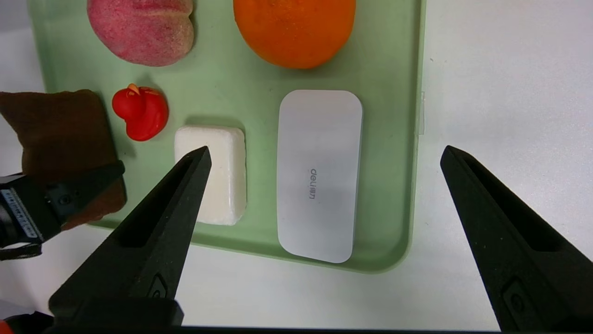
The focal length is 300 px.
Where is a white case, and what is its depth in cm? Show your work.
Location: (319, 173)
Endpoints: (313, 258), (322, 90)
Span in pixels = √((322 − 313)² + (258 − 90)²) = 168 px
True span ≈ 12.9 cm
Distance from the camera = focal length × true span ÷ span in pixels = 300 × 12.9 ÷ 168 = 23.0 cm
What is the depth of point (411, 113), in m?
0.221
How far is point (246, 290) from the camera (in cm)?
30.0
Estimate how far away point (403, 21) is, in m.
0.213
